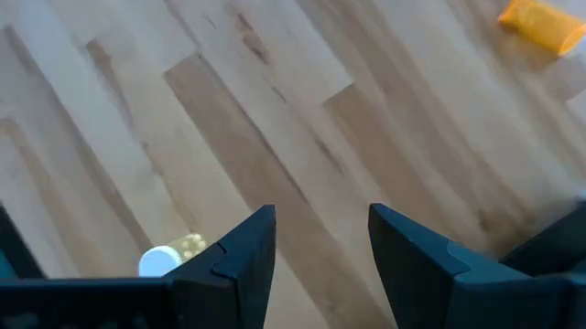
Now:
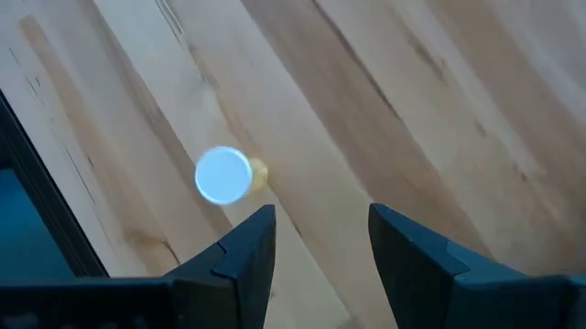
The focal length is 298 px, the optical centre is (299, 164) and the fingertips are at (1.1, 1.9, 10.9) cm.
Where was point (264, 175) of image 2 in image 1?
[201, 246]
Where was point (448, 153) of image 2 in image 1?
[346, 225]
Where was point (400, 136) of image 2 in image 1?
[309, 216]
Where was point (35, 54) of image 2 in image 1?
[16, 148]
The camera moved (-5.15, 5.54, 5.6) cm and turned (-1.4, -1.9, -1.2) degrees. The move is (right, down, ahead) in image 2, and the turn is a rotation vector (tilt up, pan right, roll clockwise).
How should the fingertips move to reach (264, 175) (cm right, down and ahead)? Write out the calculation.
Same point in image 1: (201, 246)
Lens distortion: small
Corrected for the turn = (201, 246) rotated by (1.4, 1.9, 1.2) degrees = (211, 235)
Shift in y = 235 − 175 = 60 px
Pixels from centre = 235 − 164 = 71 px
Depth = (focal length × move down − pixels from centre × move ahead) / shift = (298 × 5.54 − 71 × 5.6) / 60 = (1650.92 − 397.6) / 60 = 1253.32 / 60 = 20.9 cm
Right of the camera = (x − centre x) × depth / focal length = (264 − 299) × 20.9 / 298 = -2.5 cm
Down from the camera = (y − centre y) × depth / focal length = (175 − 164) × 20.9 / 298 = 0.8 cm
Offset = (right, down, depth) − fingertips = (-2.5, 0.8, 20.9) − (1.1, 1.9, 10.9) = (-3.6, -1.1, 10.0) cm
Between the fingers? no
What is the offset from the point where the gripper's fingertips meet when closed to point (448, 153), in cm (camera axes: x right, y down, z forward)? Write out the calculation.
Same point in image 1: (346, 225)
Lens distortion: small
Corrected for the turn = (346, 225) rotated by (1.4, 1.9, 1.2) degrees = (355, 219)
Shift in x = 355 − 448 = -93 px
Pixels from centre = 355 − 299 = 56 px
Depth = (focal length × move right − pixels from centre × move ahead) / shift = (298 × (-5.15) − 56 × 5.6) / (-93) = (-1534.7 − 313.6) / (-93) = -1848.3 / (-93) = 19.9 cm
Right of the camera = (x − centre x) × depth / focal length = (448 − 299) × 19.9 / 298 = 9.9 cm
Down from the camera = (y − centre y) × depth / focal length = (153 − 164) × 19.9 / 298 = -0.7 cm
Offset = (right, down, depth) − fingertips = (9.9, -0.7, 19.9) − (1.1, 1.9, 10.9) = (8.8, -2.6, 9.0) cm
Between the fingers? no
